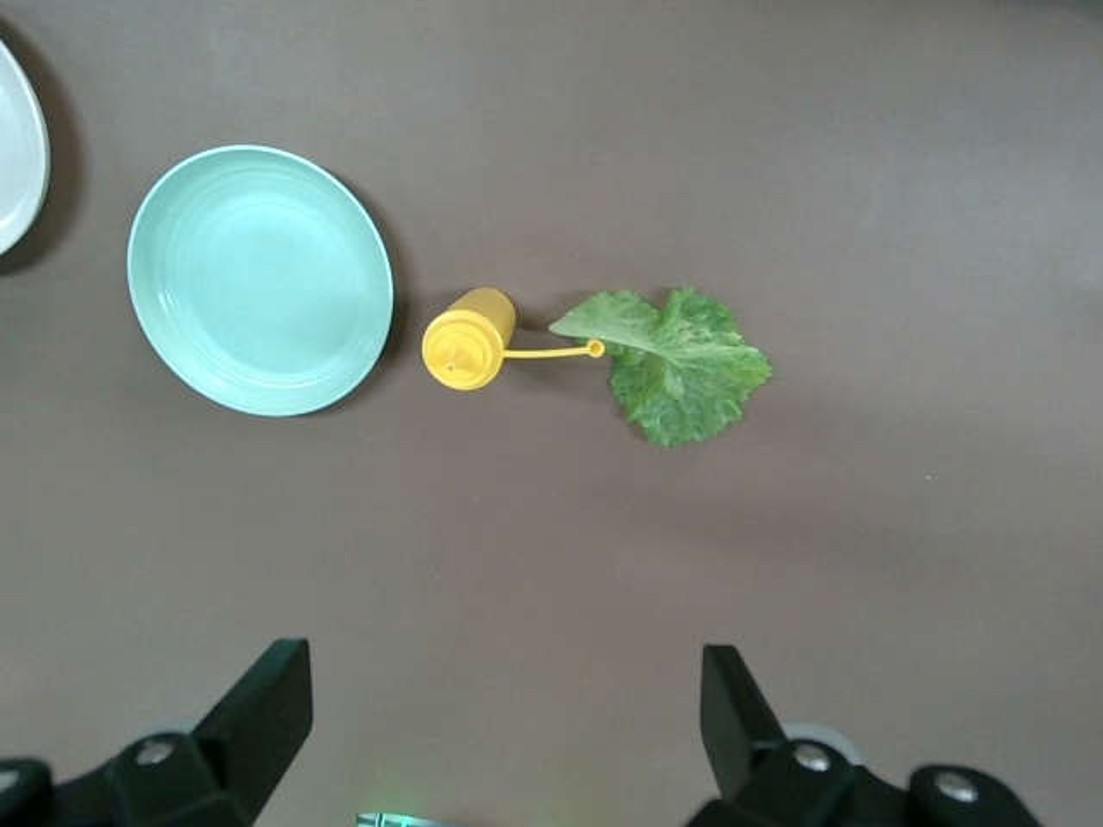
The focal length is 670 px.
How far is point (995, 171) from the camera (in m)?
0.484
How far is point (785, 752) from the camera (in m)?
0.107
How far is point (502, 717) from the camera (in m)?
0.631
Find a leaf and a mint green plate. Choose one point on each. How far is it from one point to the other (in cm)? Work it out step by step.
Leaf: at (686, 371), depth ≈ 51.3 cm
Mint green plate: at (262, 293), depth ≈ 51.5 cm
Difference in the image plane ≈ 33.3 cm
Depth difference = 51.5 − 51.3 = 0.2 cm
Straight-line distance = √(difference in the image plane² + depth difference²) = √(33.3² + 0.2²) = 33.3 cm
